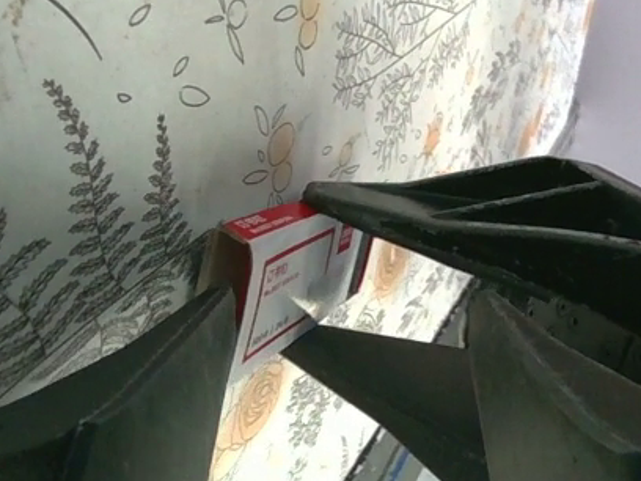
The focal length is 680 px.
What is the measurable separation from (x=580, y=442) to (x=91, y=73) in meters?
0.092

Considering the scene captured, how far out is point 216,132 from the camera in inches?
5.88

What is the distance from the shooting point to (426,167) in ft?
0.976

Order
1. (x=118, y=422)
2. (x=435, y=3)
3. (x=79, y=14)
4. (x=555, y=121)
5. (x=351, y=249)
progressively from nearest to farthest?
(x=118, y=422)
(x=79, y=14)
(x=351, y=249)
(x=435, y=3)
(x=555, y=121)

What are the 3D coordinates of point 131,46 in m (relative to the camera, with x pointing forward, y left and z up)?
(0.119, 0.033, 0.034)

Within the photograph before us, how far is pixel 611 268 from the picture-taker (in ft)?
0.449

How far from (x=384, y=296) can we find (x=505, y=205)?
0.421 feet

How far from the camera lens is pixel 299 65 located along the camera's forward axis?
17.3 cm

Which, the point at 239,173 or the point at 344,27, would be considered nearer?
the point at 239,173

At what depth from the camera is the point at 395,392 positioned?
182 mm

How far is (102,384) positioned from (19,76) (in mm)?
47

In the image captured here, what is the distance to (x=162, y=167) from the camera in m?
0.137

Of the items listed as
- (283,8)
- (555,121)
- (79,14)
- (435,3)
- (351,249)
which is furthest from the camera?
(555,121)

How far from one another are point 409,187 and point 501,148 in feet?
0.886

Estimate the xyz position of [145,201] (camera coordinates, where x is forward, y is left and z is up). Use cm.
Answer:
(13.6, 3.4, 0.8)

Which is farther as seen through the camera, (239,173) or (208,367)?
(239,173)

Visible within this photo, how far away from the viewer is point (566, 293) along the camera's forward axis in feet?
0.474

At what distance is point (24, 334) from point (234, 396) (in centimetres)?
8.7

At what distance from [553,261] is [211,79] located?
0.274 feet

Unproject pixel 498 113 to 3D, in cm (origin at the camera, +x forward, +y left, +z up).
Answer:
(39.7, -10.7, 7.6)

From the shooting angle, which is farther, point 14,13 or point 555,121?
point 555,121

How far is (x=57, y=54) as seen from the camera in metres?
0.106

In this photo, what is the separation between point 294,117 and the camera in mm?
179
